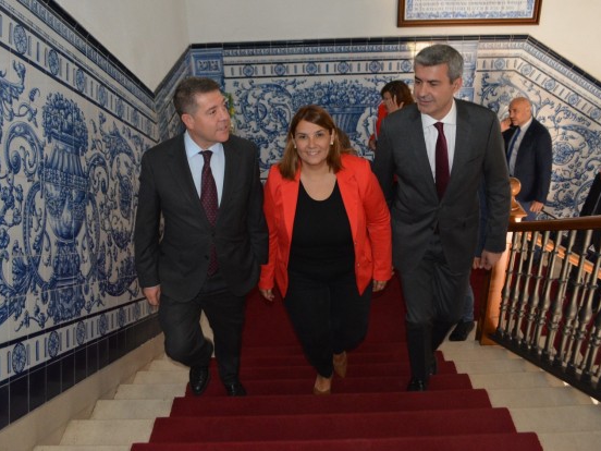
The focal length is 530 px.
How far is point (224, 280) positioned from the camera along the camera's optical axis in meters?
2.51

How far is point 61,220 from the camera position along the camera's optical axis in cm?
242

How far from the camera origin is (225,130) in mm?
2383

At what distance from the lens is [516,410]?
2.39 metres

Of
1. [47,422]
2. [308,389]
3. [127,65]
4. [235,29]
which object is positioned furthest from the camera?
[235,29]

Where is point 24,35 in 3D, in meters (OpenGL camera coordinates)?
(-1.12, 0.77, -2.15)

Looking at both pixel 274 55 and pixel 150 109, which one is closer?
pixel 150 109

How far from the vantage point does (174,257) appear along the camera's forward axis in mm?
2471

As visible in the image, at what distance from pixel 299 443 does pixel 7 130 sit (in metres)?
1.59

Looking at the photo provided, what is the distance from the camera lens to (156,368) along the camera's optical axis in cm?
353

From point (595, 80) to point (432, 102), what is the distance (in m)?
4.07

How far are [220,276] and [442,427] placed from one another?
1168mm

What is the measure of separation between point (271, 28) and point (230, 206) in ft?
11.9

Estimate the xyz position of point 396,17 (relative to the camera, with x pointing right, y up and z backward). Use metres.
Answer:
(0.99, 2.12, -5.48)

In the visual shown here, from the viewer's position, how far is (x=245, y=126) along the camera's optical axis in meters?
5.63

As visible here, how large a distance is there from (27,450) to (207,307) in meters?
0.93

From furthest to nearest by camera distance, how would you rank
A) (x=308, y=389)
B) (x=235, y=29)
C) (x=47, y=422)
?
(x=235, y=29), (x=308, y=389), (x=47, y=422)

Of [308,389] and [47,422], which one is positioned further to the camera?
[308,389]

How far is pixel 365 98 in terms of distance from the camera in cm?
557

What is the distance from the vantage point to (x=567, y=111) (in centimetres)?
555

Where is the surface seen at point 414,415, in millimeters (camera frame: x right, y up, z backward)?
(464, -776, -2186)

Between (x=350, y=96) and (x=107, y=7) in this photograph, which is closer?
(x=107, y=7)

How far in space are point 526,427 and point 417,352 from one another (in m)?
0.56
